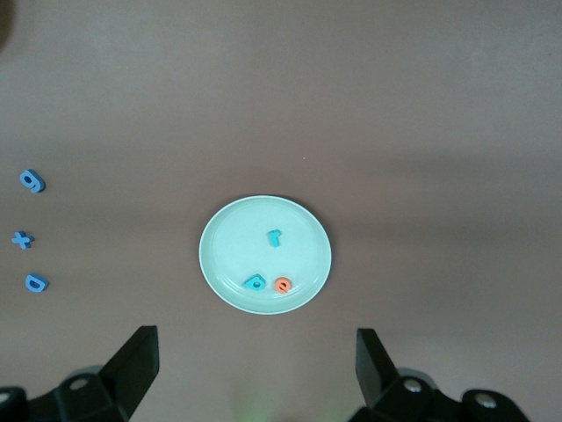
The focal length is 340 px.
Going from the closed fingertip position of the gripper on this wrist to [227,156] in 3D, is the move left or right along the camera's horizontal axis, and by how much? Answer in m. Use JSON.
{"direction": "left", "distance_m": 0.068}

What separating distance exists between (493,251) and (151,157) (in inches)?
20.76

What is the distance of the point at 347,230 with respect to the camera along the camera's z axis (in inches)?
20.16

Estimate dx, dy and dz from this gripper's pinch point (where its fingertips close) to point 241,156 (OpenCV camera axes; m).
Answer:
(-0.049, -0.140, 0.319)

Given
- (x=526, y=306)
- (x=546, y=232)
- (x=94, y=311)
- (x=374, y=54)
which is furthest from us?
(x=94, y=311)

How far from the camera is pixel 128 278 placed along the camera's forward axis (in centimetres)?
56.4

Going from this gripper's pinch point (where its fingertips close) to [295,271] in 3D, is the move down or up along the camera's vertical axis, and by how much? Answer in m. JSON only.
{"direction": "down", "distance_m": 0.033}

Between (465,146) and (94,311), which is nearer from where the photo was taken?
(465,146)

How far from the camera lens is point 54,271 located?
0.567 metres

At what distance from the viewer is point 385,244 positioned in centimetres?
51.5

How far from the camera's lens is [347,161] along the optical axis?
476 mm

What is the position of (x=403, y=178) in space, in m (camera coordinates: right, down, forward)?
(0.170, -0.047, 0.479)

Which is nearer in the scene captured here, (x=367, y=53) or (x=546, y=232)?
(x=367, y=53)

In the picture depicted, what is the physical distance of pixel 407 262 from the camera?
52.4cm

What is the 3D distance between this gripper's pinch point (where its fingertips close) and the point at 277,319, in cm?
43.0

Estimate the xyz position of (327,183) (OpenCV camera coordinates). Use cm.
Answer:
(6.3, -4.2, 48.9)

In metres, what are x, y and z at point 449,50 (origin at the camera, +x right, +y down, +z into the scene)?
(0.207, -0.202, 0.420)

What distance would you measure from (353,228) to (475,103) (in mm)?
231

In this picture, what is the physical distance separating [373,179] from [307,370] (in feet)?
1.199

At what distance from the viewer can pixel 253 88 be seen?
1.480ft

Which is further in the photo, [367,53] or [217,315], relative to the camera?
[217,315]

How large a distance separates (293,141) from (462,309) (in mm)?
384

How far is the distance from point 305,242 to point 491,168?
0.281 meters

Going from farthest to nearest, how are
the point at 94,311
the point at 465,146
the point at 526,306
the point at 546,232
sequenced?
the point at 94,311
the point at 526,306
the point at 546,232
the point at 465,146

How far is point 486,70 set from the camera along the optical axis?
42.5cm

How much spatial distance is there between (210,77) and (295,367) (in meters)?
0.501

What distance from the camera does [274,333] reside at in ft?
1.927
